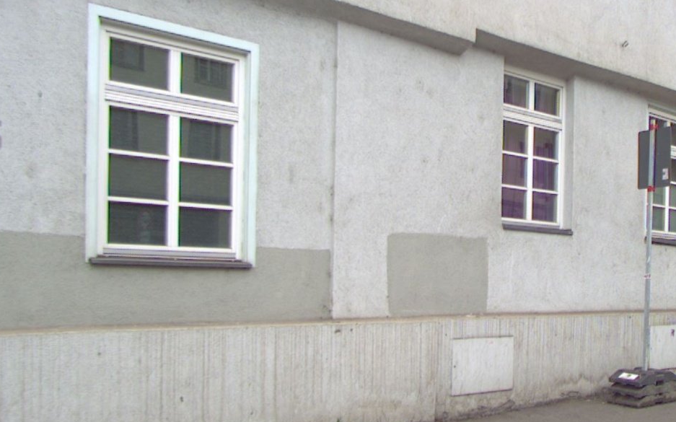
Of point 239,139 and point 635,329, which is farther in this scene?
point 635,329

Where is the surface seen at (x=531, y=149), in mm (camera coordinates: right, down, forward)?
(2080, -638, 7577)

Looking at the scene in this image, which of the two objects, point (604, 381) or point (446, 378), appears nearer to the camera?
point (446, 378)

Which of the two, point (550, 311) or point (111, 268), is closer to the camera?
point (111, 268)

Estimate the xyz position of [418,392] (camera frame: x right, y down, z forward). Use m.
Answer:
(0.71, 1.55, 6.25)

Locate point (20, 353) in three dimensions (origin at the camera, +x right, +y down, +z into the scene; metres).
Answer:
(-1.95, 0.87, 4.74)

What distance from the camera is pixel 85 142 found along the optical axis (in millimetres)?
5228

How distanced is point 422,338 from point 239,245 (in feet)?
5.92

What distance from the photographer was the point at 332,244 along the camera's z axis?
6.14m

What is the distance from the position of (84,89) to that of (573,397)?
5.42 m

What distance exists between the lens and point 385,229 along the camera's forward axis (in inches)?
252

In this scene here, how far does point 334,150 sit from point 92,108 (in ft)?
6.21

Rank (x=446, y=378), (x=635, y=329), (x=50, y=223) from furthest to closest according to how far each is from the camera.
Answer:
(x=635, y=329)
(x=446, y=378)
(x=50, y=223)

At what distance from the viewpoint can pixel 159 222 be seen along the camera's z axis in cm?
551

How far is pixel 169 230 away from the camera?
5.55m

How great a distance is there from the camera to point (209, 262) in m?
5.56

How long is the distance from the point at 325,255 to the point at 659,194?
5.10 meters

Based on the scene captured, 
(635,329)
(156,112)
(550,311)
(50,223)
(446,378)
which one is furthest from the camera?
(635,329)

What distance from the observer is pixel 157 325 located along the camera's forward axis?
528 centimetres

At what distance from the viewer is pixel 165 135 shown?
5.60m

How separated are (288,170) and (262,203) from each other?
35cm

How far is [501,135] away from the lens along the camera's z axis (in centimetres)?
723

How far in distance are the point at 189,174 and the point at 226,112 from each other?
566 millimetres
